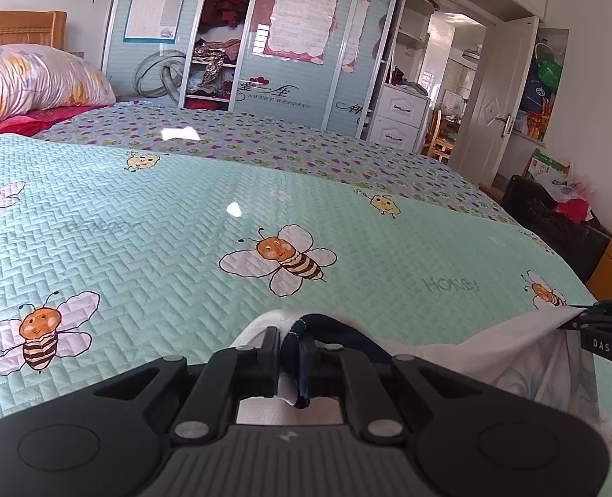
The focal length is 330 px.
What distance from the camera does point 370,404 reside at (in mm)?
68

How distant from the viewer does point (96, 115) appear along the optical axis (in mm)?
1034

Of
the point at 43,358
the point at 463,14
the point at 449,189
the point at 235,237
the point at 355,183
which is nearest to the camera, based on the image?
the point at 43,358

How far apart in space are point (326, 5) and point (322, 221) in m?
1.99

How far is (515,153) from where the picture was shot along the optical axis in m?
2.13

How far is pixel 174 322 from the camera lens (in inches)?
12.16

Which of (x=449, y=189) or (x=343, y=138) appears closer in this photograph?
(x=449, y=189)

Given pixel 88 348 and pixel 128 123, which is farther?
pixel 128 123

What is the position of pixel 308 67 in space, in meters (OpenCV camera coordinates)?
(0.030, -1.245, 2.007)

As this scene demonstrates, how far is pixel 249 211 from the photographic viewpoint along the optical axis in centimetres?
56.8

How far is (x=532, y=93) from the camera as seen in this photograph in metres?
1.93

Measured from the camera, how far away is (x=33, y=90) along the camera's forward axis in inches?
26.66

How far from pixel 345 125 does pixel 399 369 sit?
7.751 feet

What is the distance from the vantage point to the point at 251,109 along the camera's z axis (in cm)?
213.1

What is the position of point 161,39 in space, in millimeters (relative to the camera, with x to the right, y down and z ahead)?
(-987, -1474, 1789)

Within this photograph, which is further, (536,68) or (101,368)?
(536,68)

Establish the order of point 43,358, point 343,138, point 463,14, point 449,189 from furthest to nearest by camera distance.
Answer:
point 463,14 > point 343,138 > point 449,189 > point 43,358

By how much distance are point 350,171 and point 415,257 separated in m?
0.47

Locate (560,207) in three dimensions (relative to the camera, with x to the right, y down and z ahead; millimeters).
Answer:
(1475, -242, 1457)

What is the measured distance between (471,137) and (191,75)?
96.82 inches

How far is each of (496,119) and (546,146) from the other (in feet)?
1.56

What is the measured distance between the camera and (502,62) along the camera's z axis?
7.053ft

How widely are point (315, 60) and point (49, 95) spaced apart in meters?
1.71
